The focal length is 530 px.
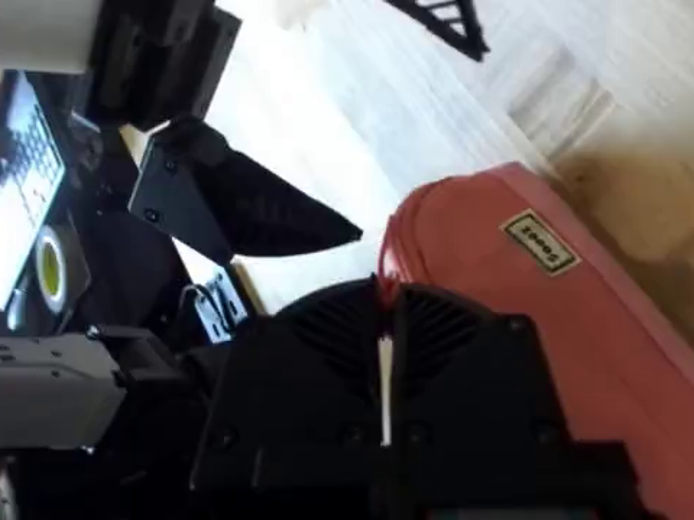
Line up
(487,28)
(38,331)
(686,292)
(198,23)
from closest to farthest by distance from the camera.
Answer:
(198,23)
(686,292)
(487,28)
(38,331)

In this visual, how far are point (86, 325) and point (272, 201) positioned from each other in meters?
0.529

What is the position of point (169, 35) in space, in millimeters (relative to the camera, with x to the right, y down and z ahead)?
(-67, -86, 205)

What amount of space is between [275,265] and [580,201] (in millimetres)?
269

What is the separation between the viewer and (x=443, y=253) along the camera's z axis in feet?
0.757

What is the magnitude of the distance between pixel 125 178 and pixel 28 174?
0.158 meters

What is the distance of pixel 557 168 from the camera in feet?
0.939

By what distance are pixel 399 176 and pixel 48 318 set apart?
59.9 centimetres

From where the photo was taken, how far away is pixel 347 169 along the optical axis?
1.305ft

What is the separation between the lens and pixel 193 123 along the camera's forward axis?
24.0 cm

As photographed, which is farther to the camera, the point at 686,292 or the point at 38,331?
the point at 38,331

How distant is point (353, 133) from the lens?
0.391m

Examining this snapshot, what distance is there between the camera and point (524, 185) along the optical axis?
259mm

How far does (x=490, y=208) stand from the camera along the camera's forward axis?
246 mm

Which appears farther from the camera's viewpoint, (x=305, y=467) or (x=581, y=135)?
(x=581, y=135)

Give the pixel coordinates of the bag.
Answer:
(620,347)

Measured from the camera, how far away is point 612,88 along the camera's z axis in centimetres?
26.2

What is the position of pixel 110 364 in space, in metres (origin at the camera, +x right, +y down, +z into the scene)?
(-0.152, 0.068, 0.353)
